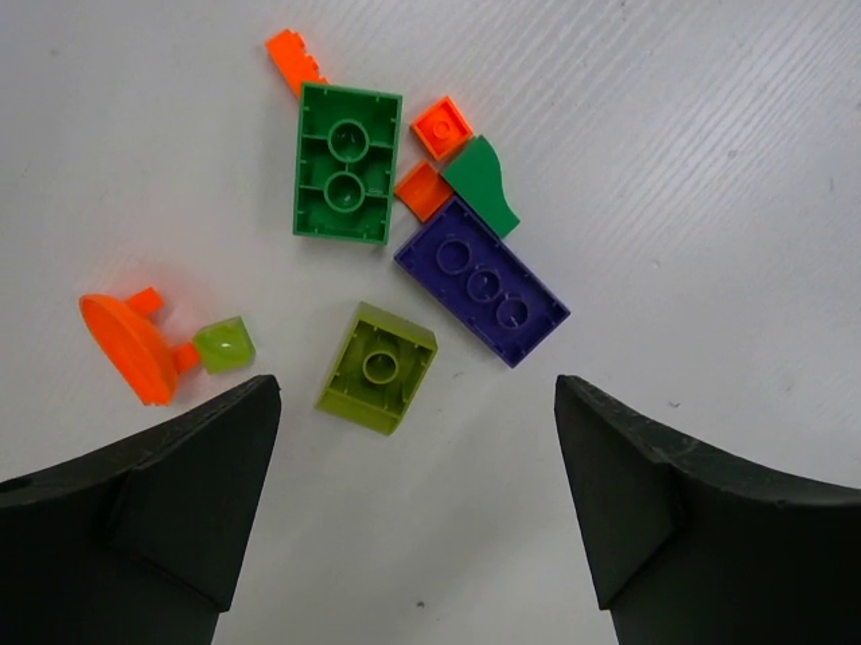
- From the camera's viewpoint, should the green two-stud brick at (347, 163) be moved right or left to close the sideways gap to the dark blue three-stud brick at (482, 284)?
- right
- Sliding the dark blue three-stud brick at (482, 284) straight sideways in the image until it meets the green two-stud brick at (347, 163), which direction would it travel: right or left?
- left
